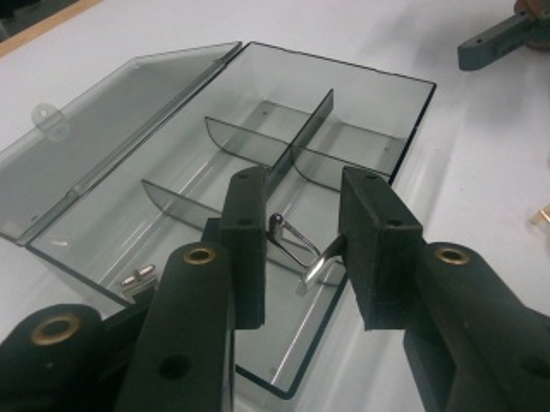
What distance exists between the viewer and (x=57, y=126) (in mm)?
275

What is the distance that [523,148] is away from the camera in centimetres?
23.5

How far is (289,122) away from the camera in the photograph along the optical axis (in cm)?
26.0

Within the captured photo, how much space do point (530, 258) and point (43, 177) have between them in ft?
0.941

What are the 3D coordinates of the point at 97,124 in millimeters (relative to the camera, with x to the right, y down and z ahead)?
(-130, -60, 273)

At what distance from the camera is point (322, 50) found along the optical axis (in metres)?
0.323

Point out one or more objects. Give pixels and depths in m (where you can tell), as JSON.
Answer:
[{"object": "open lid", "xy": [86, 146], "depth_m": 0.258}, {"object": "silver cufflink", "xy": [318, 258]}, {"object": "clear box", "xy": [361, 103]}]

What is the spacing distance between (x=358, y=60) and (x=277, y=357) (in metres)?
0.249

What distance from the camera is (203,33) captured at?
353 mm

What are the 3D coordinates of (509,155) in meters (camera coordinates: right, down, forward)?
(0.148, -0.032, 0.232)

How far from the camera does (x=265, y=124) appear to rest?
261 millimetres

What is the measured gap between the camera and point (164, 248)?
19.9 centimetres

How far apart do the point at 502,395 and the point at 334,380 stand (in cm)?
12.0

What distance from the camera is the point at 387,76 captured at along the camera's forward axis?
0.216 meters

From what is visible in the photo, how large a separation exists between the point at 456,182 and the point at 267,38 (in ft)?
0.714

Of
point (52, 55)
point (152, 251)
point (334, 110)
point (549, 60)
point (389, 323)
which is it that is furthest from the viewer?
point (52, 55)

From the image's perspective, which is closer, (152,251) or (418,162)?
(152,251)

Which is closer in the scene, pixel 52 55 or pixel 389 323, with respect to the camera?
pixel 389 323
